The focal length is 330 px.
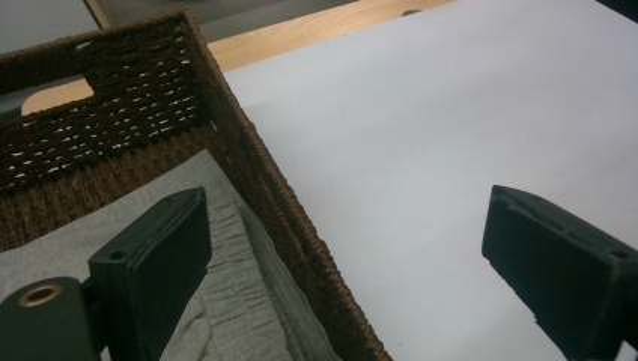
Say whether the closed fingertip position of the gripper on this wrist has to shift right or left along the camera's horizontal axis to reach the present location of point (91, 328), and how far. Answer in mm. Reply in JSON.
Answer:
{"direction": "left", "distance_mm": 47}

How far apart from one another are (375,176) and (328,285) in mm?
187

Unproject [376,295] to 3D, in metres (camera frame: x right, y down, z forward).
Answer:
(0.046, 0.091, 0.259)

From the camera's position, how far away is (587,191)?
316 millimetres

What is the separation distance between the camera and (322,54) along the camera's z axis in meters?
0.42

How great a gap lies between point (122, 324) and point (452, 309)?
0.25 meters

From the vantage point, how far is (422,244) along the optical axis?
0.930 ft

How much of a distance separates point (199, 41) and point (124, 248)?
0.714ft

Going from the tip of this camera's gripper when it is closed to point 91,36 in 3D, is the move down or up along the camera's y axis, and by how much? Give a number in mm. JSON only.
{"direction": "up", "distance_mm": 116}

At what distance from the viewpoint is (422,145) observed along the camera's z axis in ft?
1.13

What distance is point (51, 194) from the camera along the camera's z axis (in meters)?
0.30

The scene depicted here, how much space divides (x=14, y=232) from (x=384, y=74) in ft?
1.33

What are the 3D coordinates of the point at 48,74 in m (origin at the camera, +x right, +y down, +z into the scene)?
(-0.206, -0.081, 0.246)

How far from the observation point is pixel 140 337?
0.06 metres

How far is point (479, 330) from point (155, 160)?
322 millimetres

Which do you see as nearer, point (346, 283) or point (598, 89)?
point (346, 283)

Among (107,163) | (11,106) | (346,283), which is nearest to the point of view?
(346,283)

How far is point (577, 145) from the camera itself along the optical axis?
13.69 inches

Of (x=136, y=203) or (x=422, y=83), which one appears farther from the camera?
(x=422, y=83)

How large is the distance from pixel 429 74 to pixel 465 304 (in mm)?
276

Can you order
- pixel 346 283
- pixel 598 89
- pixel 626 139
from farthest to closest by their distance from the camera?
pixel 598 89, pixel 626 139, pixel 346 283

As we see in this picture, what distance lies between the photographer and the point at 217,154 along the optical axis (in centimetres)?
32.6

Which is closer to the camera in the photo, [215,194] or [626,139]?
[215,194]

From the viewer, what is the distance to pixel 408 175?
12.71 inches

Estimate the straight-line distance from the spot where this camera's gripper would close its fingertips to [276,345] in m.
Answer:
0.14

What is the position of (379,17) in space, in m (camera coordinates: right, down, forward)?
(0.095, -0.257, 0.511)

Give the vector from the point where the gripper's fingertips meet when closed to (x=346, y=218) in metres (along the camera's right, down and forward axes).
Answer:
(0.015, 0.027, 0.182)
